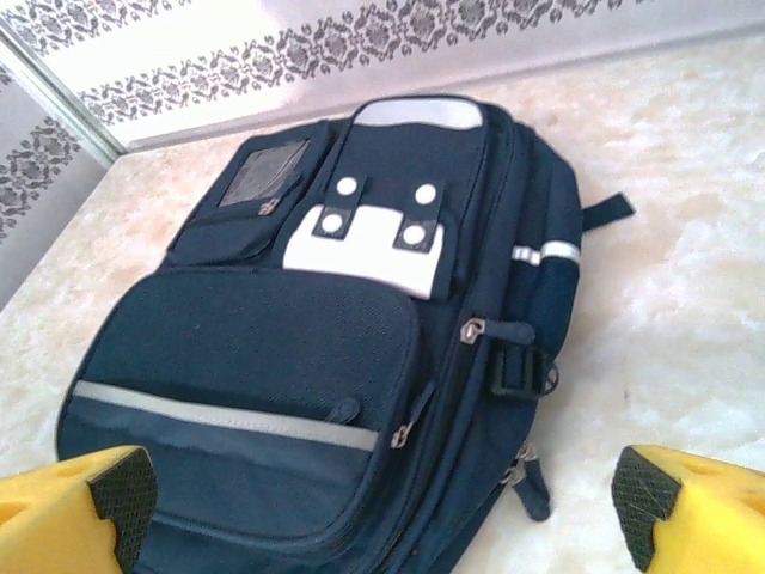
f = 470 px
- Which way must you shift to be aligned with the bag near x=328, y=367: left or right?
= left
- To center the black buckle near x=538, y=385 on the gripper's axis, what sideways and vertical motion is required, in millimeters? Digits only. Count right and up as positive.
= [91, -95]
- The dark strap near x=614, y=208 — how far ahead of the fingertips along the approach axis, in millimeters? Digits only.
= 313
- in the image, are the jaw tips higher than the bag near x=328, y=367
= no
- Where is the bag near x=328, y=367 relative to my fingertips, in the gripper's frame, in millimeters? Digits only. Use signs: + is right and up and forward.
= [-31, -84, 155]
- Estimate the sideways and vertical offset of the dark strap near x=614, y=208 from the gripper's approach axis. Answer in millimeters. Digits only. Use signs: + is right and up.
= [195, -35]
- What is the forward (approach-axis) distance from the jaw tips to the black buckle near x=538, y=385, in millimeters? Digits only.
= 153
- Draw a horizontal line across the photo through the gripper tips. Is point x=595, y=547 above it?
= no
